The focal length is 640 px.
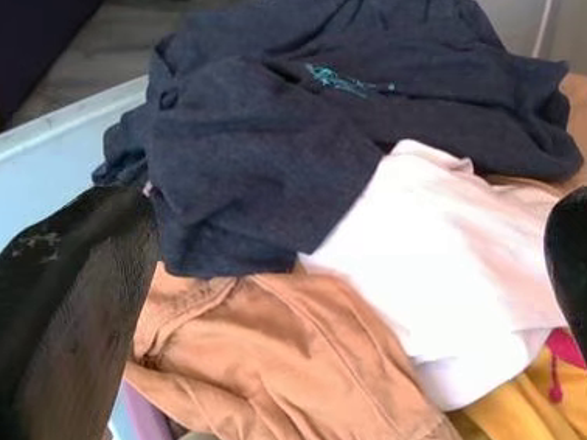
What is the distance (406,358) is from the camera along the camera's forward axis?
0.225m

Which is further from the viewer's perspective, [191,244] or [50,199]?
[50,199]

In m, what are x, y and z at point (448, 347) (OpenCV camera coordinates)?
(0.055, 0.045, 0.226)

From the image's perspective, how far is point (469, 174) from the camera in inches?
10.54

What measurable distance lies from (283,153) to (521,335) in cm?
11.6

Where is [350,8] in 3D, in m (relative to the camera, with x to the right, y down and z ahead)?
(0.035, -0.130, 0.384)

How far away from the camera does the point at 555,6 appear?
2.739 ft

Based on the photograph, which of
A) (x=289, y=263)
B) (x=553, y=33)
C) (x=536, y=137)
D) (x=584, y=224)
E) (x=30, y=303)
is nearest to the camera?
(x=30, y=303)

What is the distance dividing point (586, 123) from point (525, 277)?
0.211 meters

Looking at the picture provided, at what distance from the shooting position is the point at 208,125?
27.1cm

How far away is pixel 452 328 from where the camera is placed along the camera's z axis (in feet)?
0.744

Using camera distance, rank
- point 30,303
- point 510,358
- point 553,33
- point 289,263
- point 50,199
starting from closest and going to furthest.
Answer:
point 30,303 < point 510,358 < point 289,263 < point 50,199 < point 553,33

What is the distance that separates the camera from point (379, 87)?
1.037ft

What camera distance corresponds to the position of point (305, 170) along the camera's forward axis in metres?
0.264

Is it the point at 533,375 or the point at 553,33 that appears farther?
the point at 553,33

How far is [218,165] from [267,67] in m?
0.065

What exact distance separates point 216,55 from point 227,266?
0.182m

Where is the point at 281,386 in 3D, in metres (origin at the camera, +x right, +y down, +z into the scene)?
(-0.004, 0.063, 0.246)

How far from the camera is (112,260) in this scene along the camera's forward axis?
0.085m

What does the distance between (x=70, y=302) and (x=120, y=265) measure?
18mm

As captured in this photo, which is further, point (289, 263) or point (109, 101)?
point (109, 101)

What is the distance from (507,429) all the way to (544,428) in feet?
0.045

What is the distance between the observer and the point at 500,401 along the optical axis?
234mm
